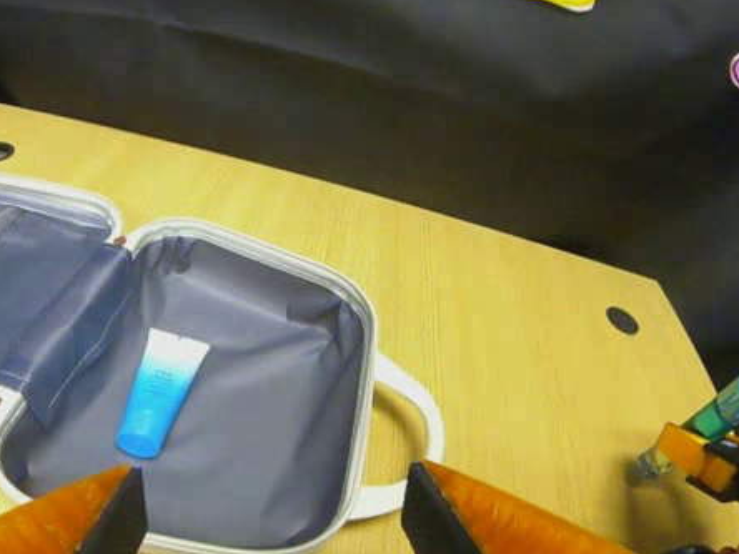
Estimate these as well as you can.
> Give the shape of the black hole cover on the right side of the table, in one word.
Oval
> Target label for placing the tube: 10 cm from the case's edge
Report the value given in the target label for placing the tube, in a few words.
10 cm
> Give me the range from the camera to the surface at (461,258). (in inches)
25.5 in
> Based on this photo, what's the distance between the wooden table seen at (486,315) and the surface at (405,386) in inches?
8.3 in
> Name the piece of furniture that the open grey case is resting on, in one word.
Table
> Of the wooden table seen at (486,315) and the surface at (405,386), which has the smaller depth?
the surface at (405,386)
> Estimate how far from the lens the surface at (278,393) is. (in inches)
14.8 in
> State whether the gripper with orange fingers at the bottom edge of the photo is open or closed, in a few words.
It is open
